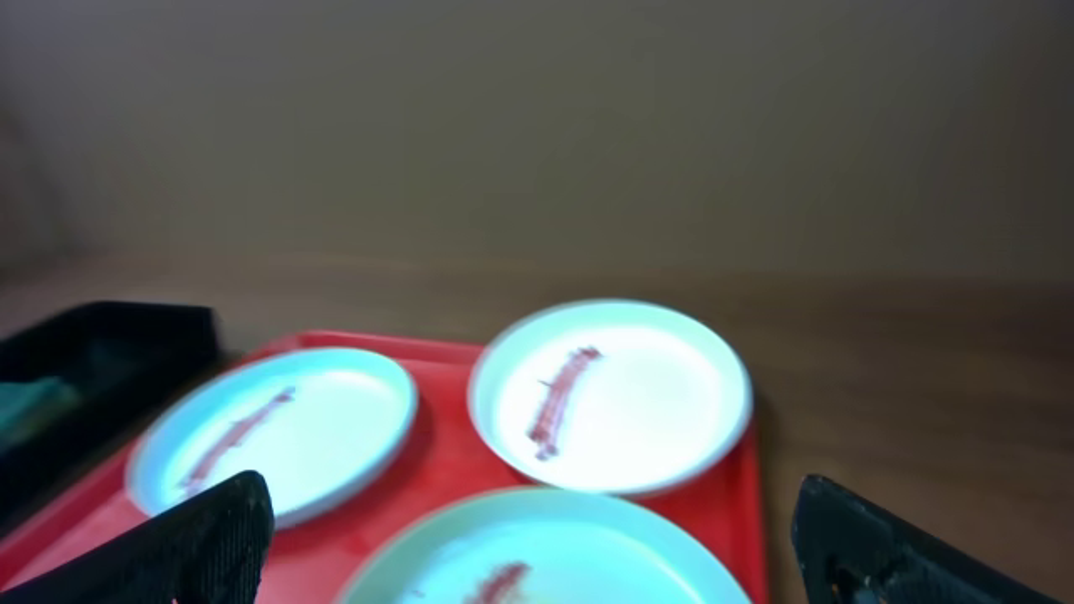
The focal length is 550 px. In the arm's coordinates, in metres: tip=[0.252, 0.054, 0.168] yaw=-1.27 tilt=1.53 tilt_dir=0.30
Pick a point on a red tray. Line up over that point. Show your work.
Red tray: at (445, 468)
Going straight down, the gripper lands: below the picture
Error right in the picture ≈ -0.070 m
Error up in the picture ≈ 0.194 m
Picture right, in the arm's axes = (cos(yaw), sin(yaw)) = (cos(-1.27), sin(-1.27)) = (0.296, -0.955)
Picture up, in the arm's axes = (-sin(yaw), cos(yaw)) = (0.955, 0.296)
Move = error right · picture right + error up · picture up = -0.070 · (0.296, -0.955) + 0.194 · (0.955, 0.296) = (0.165, 0.124) m
Target = tip + move = (0.252, 0.054) + (0.165, 0.124) = (0.417, 0.178) m
Distance to move = √(0.165² + 0.124²) = 0.206 m
Lined up before the move (within 0.02 m)? 0.206 ≥ 0.02, so no
